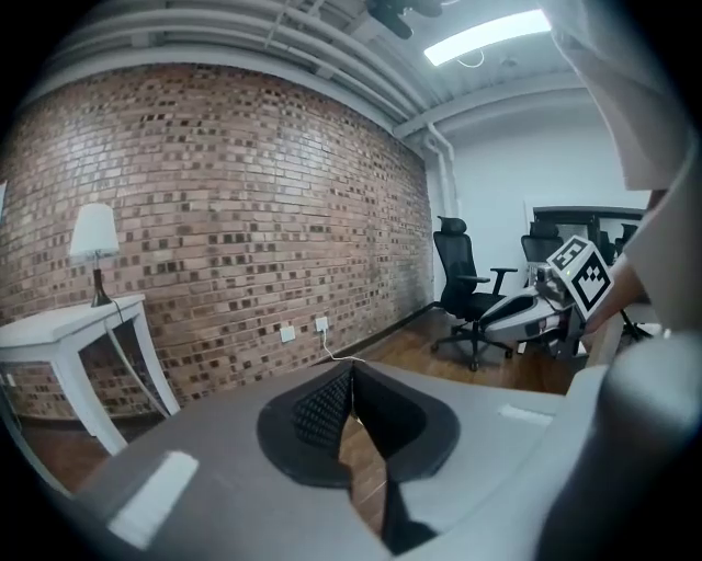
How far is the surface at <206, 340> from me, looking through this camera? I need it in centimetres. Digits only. 68.3
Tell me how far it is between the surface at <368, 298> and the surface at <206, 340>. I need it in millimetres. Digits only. 1213
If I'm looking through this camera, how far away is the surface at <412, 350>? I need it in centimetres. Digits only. 134.7
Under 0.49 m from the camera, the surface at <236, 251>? no
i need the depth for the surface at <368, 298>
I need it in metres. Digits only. 1.466
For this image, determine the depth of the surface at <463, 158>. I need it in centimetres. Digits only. 172.5
